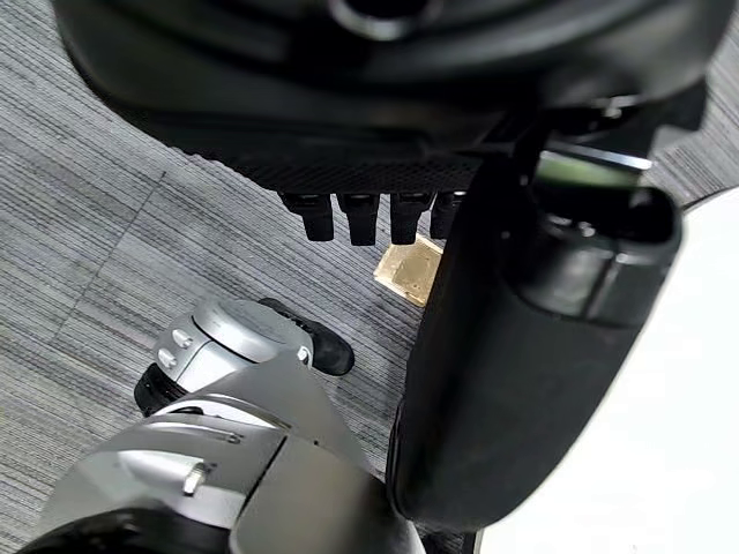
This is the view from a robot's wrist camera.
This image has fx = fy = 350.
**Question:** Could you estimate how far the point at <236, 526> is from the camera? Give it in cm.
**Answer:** It's about 7.5 cm away.

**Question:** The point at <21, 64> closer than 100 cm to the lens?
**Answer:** Yes.

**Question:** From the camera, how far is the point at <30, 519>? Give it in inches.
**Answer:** The point at <30, 519> sits about 21.6 in away.

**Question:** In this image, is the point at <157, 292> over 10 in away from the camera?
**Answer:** Yes.

